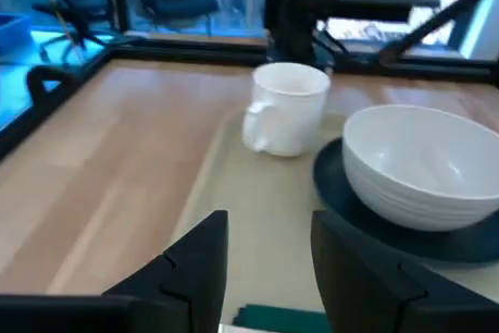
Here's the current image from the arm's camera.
1. What is the real-world size of the white mug at (286, 106) at its longest?
A: 11.6cm
B: 6.1cm
A: 11.6cm
2. I'm trying to tell which is farther from the camera, the dark plate at (484, 244) or the white mug at (286, 106).
A: the white mug
B: the dark plate
A: the white mug
3. For my lab report, what is the width of the white mug at (286, 106)?
A: 4.6cm
B: 8.1cm
B: 8.1cm
